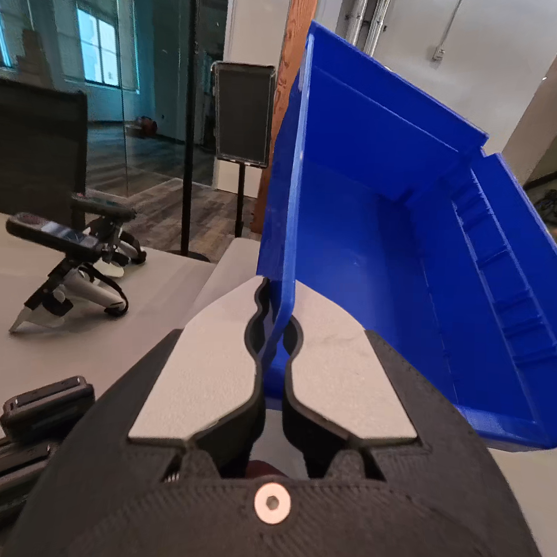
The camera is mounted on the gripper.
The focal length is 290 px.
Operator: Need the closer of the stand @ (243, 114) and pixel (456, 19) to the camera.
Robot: The stand @ (243, 114).
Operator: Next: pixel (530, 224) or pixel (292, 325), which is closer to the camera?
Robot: Pixel (292, 325).
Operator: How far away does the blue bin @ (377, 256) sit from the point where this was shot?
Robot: ~29.2 cm.
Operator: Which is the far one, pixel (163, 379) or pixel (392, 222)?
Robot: Pixel (392, 222).
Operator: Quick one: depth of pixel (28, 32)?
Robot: ~462.5 cm.
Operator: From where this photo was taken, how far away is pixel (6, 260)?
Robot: ~59.9 cm.
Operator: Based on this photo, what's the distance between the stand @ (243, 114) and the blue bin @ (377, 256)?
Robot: ~105.9 cm.
